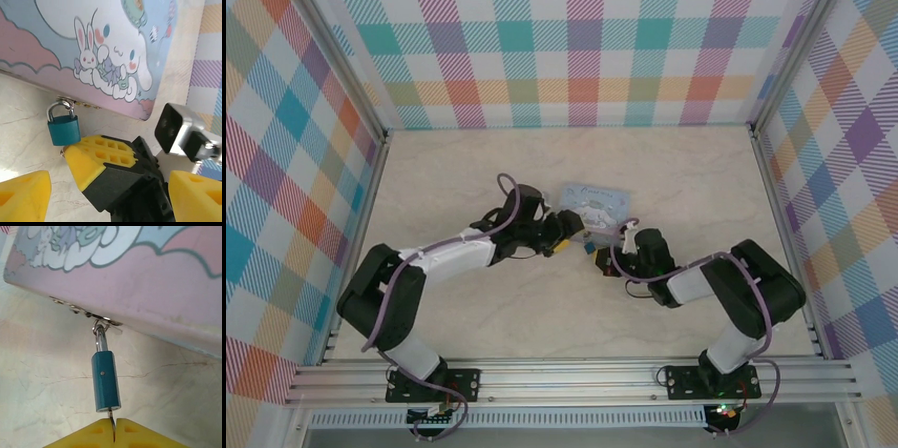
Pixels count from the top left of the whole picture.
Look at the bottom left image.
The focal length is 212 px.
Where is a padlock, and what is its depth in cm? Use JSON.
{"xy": [105, 383], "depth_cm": 8.9}
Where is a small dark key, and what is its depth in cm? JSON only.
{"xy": [111, 416], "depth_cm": 9.0}
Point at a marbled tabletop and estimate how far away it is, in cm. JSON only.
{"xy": [22, 383], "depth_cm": 26.4}
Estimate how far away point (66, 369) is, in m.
0.20
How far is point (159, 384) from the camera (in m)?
0.12
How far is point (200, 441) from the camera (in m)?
0.10
